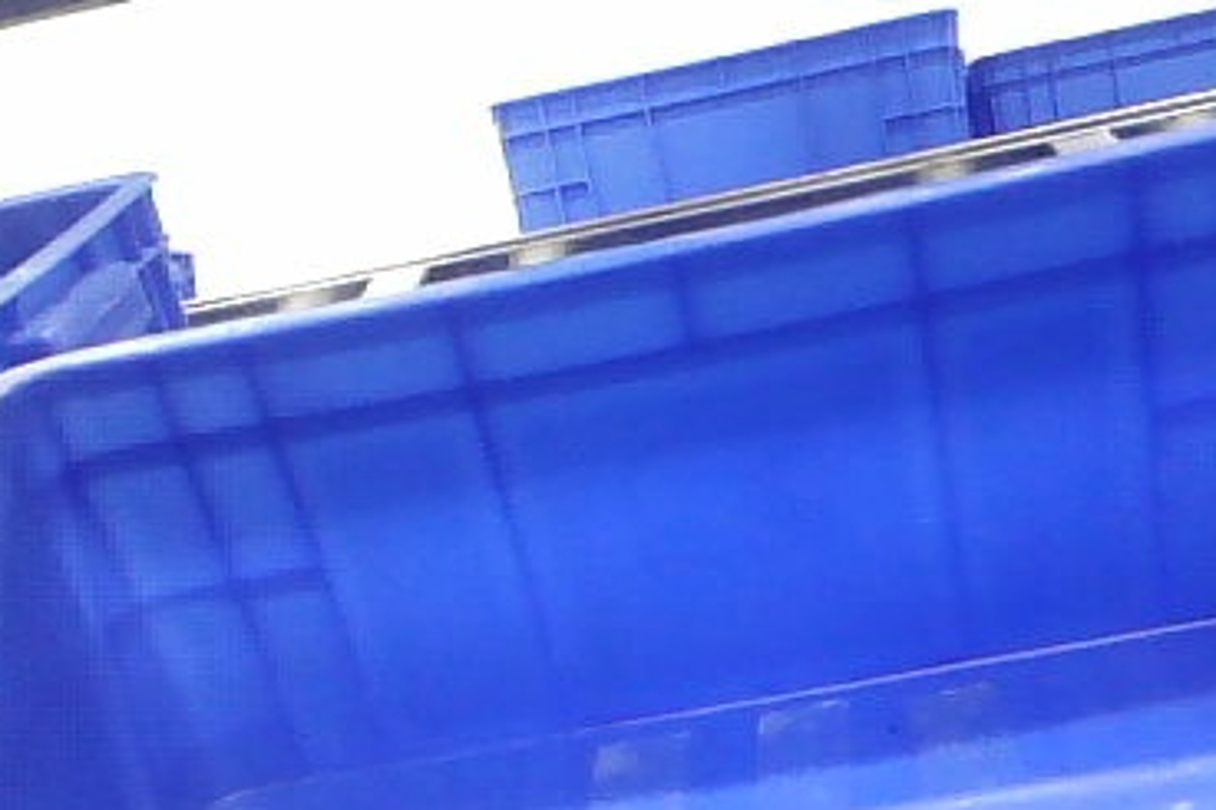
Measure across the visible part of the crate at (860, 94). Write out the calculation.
Actual size ≈ 38.3 cm
Edge pixels: (508, 168), (964, 72)
Size in pixels = sqrt((964 - 508)^2 + (168 - 72)^2) = 466 px
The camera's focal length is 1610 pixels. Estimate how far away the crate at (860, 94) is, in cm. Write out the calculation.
Distance = focal length * actual size / size in pixels = 1610 * 38.3 / 466 = 132.3 cm
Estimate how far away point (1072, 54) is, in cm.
157.8
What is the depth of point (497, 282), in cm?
47.0
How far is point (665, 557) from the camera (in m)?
0.51
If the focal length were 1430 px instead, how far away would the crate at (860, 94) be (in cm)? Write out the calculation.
Distance = focal length * actual size / size in pixels = 1430 * 38.3 / 466 = 117.5 cm
